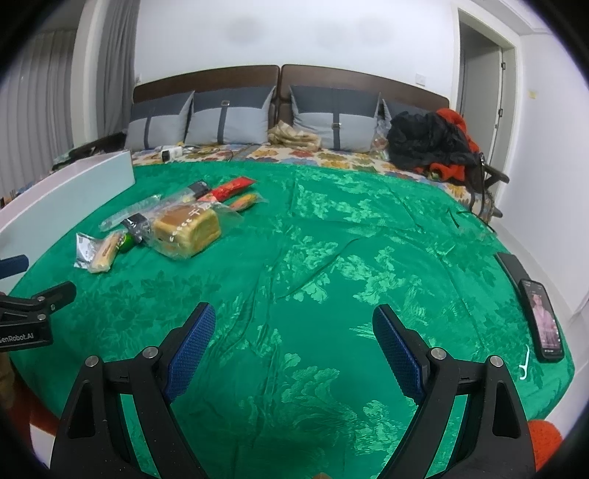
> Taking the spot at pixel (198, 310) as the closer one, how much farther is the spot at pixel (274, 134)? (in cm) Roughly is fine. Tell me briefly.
Looks like 115 cm.
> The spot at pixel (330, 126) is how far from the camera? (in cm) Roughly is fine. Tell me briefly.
The spot at pixel (330, 126) sits about 122 cm away.
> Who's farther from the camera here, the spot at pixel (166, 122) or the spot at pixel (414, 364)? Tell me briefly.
The spot at pixel (166, 122) is the farther one.
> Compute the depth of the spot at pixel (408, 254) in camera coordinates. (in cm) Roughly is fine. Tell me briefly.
I'd estimate 31 cm.
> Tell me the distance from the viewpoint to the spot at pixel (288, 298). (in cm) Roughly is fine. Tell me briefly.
The camera is 23 cm from the spot at pixel (288, 298).
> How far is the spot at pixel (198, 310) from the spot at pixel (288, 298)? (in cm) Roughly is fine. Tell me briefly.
Best guess: 14 cm.
